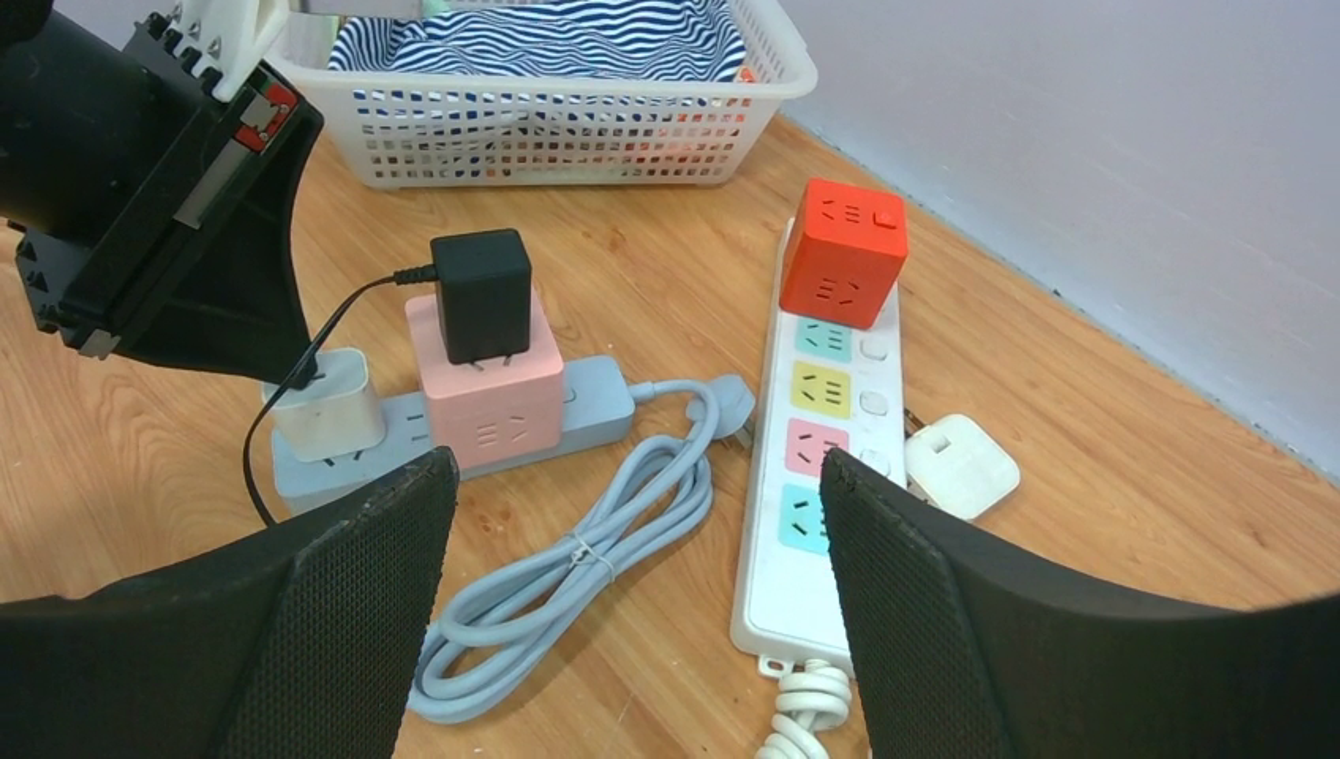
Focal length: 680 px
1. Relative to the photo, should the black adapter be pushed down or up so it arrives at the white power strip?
Down
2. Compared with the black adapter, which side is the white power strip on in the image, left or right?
Right
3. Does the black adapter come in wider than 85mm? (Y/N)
N
